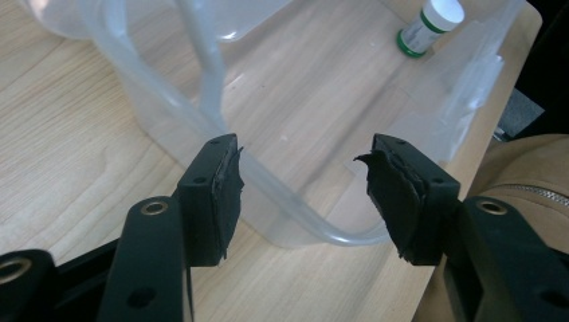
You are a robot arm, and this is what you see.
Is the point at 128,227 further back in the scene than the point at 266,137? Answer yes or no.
no

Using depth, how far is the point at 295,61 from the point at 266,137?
Around 3.5 inches.

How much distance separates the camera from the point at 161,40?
9.8 inches.

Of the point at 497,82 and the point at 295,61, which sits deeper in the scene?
The point at 497,82 lies farther out.

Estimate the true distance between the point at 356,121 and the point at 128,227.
approx 9.5 inches

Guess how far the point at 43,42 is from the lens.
The point at 43,42 sits about 8.7 inches away.

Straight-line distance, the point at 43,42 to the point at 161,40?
Approximately 3.3 inches.

